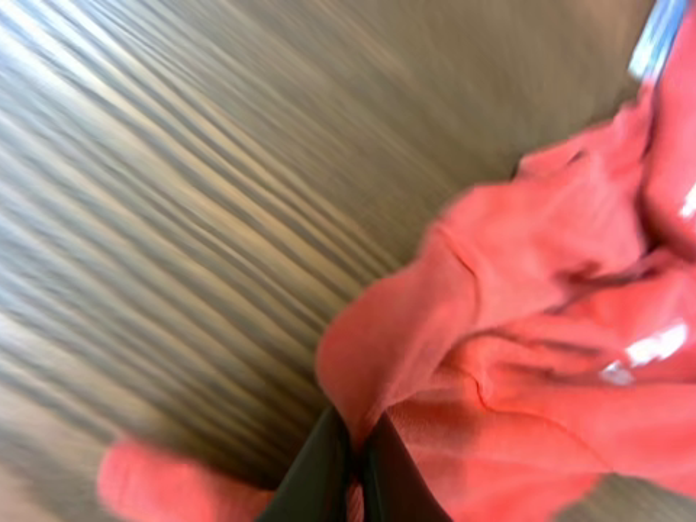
Q1. If you measured from the camera, would the point at (87, 482) or the point at (556, 315) be closer?
A1. the point at (87, 482)

Q2. What's the camera depth reading for the point at (26, 358) in millimeters? Roughly is fine.
A2. 143 mm

Q3. Distance of the point at (630, 247) from camera < 100 mm? Answer yes or no.
A3. no

